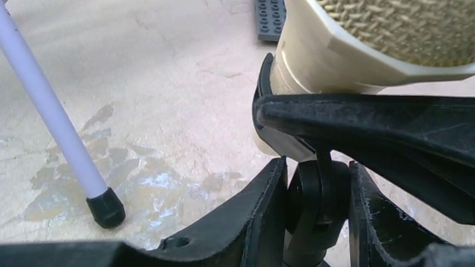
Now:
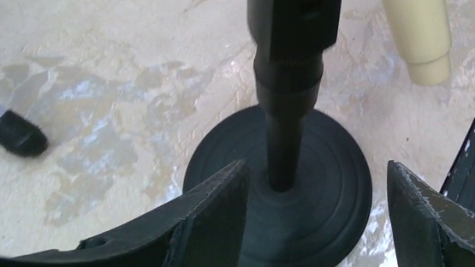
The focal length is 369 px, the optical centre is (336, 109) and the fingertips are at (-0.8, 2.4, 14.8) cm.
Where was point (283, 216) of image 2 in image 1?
out of view
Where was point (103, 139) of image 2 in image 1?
[165, 226]
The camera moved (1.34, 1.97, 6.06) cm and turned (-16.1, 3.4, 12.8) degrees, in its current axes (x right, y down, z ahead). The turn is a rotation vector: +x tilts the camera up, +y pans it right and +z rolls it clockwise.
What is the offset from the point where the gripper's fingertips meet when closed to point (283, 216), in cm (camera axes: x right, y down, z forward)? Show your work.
Match in image 1: out of view, so can't triangulate
Depth ≈ 21.5 cm
Right of the camera = (x − centre x) × depth / focal length = (283 − 336) × 21.5 / 369 = -3.1 cm
Down from the camera = (y − centre y) × depth / focal length = (216 − 109) × 21.5 / 369 = 6.2 cm
From the fingertips = (right, down, depth) − fingertips = (-3.1, 6.2, 21.5) − (-0.8, 2.4, 14.8) = (-2.3, 3.8, 6.7) cm
Between the fingers? no
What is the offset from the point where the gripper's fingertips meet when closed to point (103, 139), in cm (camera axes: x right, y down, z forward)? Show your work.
Match in image 1: (165, 226)
Lens distortion: small
Without the rotation = (165, 226) rotated by (16.1, -3.4, -12.8) degrees = (167, 157)
Shift in x = 167 − 103 = 64 px
Pixels from centre = 167 − 336 = -169 px
Depth = (focal length × move right − pixels from centre × move ahead) / shift = (369 × 1.34 − (-169) × 6.06) / 64 = (494.46 − (-1024.14)) / 64 = 1518.6 / 64 = 23.7 cm
Right of the camera ≈ -15.2 cm
Down from the camera ≈ 1.9 cm
From the fingertips = (right, down, depth) − fingertips = (-15.2, 1.9, 23.7) − (-0.8, 2.4, 14.8) = (-14.4, -0.5, 8.9) cm
Between the fingers? no
